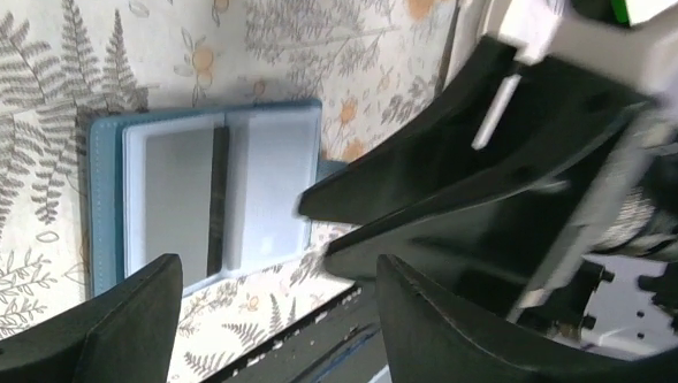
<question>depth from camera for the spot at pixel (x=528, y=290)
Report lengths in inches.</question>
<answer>8 inches</answer>
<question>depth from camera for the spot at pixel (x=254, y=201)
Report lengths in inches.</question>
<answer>11 inches</answer>
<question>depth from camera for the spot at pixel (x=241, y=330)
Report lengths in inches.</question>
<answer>13 inches</answer>
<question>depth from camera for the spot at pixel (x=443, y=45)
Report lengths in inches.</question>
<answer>17 inches</answer>
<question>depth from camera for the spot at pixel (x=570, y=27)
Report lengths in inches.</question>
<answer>9 inches</answer>
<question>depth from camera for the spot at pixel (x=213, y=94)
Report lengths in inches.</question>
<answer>10 inches</answer>
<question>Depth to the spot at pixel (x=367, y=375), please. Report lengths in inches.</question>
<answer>19 inches</answer>
